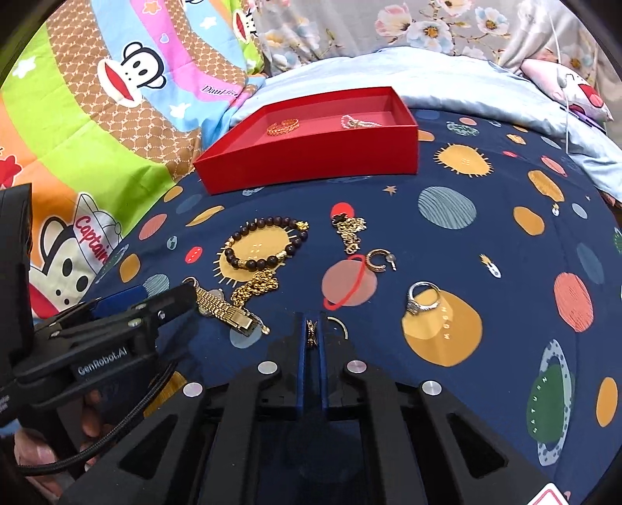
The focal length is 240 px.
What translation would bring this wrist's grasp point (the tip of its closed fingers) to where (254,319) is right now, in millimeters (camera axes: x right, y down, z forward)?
(-37, -1, 13)

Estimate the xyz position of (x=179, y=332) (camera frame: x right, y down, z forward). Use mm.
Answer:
(-98, 52, 152)

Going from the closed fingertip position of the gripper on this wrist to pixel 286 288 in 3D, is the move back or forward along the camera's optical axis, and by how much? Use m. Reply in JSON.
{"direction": "forward", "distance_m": 0.029}

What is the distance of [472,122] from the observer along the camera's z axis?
284mm

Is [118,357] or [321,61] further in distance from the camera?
[321,61]

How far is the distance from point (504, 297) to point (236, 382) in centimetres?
15.0

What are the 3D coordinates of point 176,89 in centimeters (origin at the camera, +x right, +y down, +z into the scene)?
(-35.1, -44.6, 42.9)

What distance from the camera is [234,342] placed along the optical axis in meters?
0.140

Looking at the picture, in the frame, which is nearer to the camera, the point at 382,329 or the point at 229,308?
the point at 382,329

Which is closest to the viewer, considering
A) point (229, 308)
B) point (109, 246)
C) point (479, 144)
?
point (229, 308)

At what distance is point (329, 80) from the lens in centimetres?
49.3

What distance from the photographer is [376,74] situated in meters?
0.503

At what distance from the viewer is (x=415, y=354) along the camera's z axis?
111 mm

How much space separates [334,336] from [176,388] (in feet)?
0.366

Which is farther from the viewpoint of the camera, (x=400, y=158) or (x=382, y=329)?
(x=400, y=158)

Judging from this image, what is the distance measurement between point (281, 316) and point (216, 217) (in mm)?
137

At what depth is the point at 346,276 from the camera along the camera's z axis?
0.154 m

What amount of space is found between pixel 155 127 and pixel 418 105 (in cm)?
50.5

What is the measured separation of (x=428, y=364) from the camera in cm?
10.5

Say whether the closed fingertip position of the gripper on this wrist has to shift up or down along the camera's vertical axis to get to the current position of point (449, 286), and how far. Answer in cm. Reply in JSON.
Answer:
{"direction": "up", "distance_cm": 2.1}

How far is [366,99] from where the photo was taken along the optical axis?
0.340m

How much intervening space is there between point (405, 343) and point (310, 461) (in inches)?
3.10

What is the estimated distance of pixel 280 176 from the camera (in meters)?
0.235

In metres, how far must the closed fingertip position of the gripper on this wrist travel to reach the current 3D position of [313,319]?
0.010

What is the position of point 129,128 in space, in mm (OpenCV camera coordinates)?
(-354, -258, 312)

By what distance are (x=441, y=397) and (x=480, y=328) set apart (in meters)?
0.072

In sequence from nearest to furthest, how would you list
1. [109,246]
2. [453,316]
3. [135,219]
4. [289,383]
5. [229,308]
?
[289,383], [453,316], [229,308], [109,246], [135,219]
